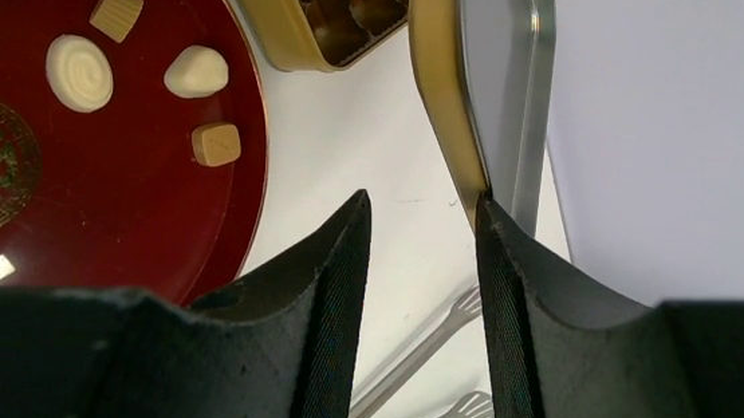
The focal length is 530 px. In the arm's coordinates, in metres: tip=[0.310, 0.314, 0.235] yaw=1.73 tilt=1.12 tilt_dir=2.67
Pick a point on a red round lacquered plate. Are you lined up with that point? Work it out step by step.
Red round lacquered plate: pixel (109, 201)
Spot straight below the gripper: (119, 149)
Offset right in the image ≈ -0.005 m
Offset up in the image ≈ -0.029 m
Image right, in the arm's axes = (cos(yaw), sin(yaw)) = (cos(1.73), sin(1.73)) = (-0.159, 0.987)
Image up, in the arm's axes = (-sin(yaw), cos(yaw)) = (-0.987, -0.159)
Move = offset right × image right + offset up × image up = -0.005 × (-0.159, 0.987) + (-0.029) × (-0.987, -0.159) = (0.029, 0.000) m
New position = tip + move = (0.310, 0.314) + (0.029, 0.000) = (0.339, 0.314) m
Length of the move = √(0.029² + 0.000²) = 0.029 m
Lined up (within 0.02 m)? 0.029 ≥ 0.02, so no
